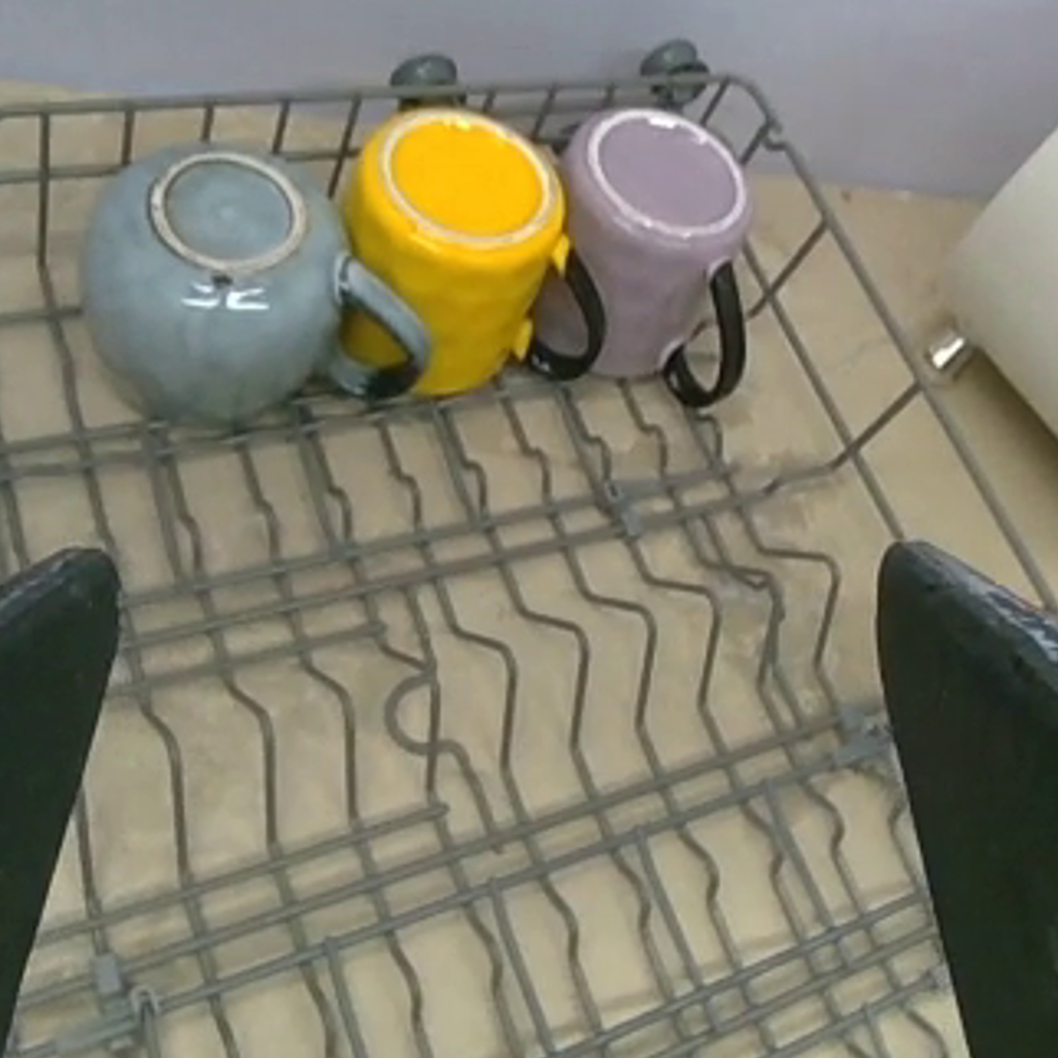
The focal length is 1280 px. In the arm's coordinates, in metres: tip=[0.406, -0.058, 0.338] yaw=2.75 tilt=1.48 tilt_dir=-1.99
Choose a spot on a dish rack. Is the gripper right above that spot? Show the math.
Dish rack: pixel (494, 806)
Where the gripper would land: (210, 1029)
Offset right in the image ~ 0.088 m
Offset up in the image ~ 0.077 m
Image right, in the arm's axes = (cos(yaw), sin(yaw)) = (cos(2.75), sin(2.75)) = (-0.924, 0.382)
Image up, in the arm's axes = (-sin(yaw), cos(yaw)) = (-0.382, -0.924)
Move = offset right * image right + offset up * image up = 0.088 * (-0.924, 0.382) + 0.077 * (-0.382, -0.924) = (-0.111, -0.038) m
New position = tip + move = (0.406, -0.058) + (-0.111, -0.038) = (0.295, -0.096) m
Length of the move = sqrt((-0.111)**2 + (-0.038)**2) = 0.117 m
Lined up (within 0.02 m)? 0.117 >= 0.02, so no
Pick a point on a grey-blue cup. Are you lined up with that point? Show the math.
Grey-blue cup: pixel (225, 280)
Where the gripper would land: (210, 1029)
Offset right in the image ~ -0.038 m
Offset up in the image ~ 0.210 m
Image right, in the arm's axes = (cos(yaw), sin(yaw)) = (cos(2.75), sin(2.75)) = (-0.924, 0.382)
Image up, in the arm's axes = (-sin(yaw), cos(yaw)) = (-0.382, -0.924)
Move = offset right * image right + offset up * image up = -0.038 * (-0.924, 0.382) + 0.210 * (-0.382, -0.924) = (-0.045, -0.209) m
New position = tip + move = (0.406, -0.058) + (-0.045, -0.209) = (0.361, -0.267) m
Length of the move = sqrt((-0.045)**2 + (-0.209)**2) = 0.214 m
Lined up (within 0.02 m)? 0.214 >= 0.02, so no
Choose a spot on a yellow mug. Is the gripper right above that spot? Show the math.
Yellow mug: pixel (451, 202)
Where the gripper would land: (210, 1029)
Offset right in the image ~ 0.037 m
Offset up in the image ~ 0.267 m
Image right, in the arm's axes = (cos(yaw), sin(yaw)) = (cos(2.75), sin(2.75)) = (-0.924, 0.382)
Image up, in the arm's axes = (-sin(yaw), cos(yaw)) = (-0.382, -0.924)
Move = offset right * image right + offset up * image up = 0.037 * (-0.924, 0.382) + 0.267 * (-0.382, -0.924) = (-0.136, -0.233) m
New position = tip + move = (0.406, -0.058) + (-0.136, -0.233) = (0.270, -0.291) m
Length of the move = sqrt((-0.136)**2 + (-0.233)**2) = 0.270 m
Lined up (within 0.02 m)? 0.270 >= 0.02, so no
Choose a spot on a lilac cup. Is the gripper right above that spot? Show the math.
Lilac cup: pixel (662, 208)
Where the gripper would land: (210, 1029)
Offset right in the image ~ 0.123 m
Offset up in the image ~ 0.289 m
Image right, in the arm's axes = (cos(yaw), sin(yaw)) = (cos(2.75), sin(2.75)) = (-0.924, 0.382)
Image up, in the arm's axes = (-sin(yaw), cos(yaw)) = (-0.382, -0.924)
Move = offset right * image right + offset up * image up = 0.123 * (-0.924, 0.382) + 0.289 * (-0.382, -0.924) = (-0.224, -0.220) m
New position = tip + move = (0.406, -0.058) + (-0.224, -0.220) = (0.182, -0.278) m
Length of the move = sqrt((-0.224)**2 + (-0.220)**2) = 0.314 m
Lined up (within 0.02 m)? 0.314 >= 0.02, so no
